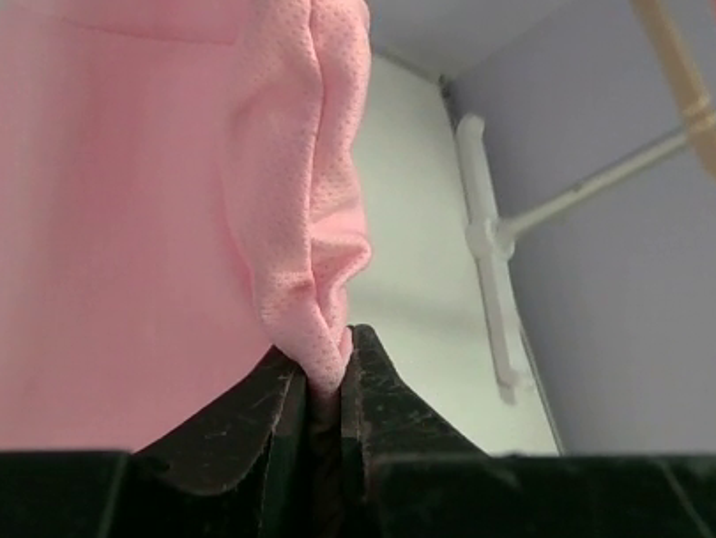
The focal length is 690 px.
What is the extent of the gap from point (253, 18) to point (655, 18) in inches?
15.11

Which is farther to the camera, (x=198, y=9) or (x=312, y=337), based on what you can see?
(x=198, y=9)

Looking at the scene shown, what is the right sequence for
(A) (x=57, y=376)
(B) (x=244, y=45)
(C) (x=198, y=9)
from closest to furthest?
(B) (x=244, y=45) → (C) (x=198, y=9) → (A) (x=57, y=376)

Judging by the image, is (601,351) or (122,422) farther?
(601,351)

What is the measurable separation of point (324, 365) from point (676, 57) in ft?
1.197

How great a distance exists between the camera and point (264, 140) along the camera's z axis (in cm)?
10.8

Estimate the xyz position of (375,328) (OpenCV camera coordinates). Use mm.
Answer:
(16, 52, 605)

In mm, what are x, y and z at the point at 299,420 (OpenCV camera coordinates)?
(-8, 21, 97)

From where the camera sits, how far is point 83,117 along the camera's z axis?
17.7cm

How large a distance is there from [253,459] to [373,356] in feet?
0.150

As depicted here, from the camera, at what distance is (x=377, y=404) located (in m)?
0.096

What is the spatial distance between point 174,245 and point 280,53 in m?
0.075

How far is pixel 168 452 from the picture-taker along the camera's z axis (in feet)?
0.261

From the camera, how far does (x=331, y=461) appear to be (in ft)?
0.357

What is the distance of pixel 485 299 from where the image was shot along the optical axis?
76.7cm

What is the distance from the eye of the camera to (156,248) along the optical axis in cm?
17.0

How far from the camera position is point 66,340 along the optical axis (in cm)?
18.4

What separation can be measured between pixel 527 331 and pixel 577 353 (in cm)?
6.9

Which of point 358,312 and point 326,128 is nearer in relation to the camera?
point 326,128

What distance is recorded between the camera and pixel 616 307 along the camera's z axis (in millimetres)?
799

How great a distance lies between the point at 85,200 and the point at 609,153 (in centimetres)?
75.2

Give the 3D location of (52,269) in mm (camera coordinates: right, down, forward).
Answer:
(-82, 0, 184)

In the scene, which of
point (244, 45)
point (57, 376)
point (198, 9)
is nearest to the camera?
point (244, 45)
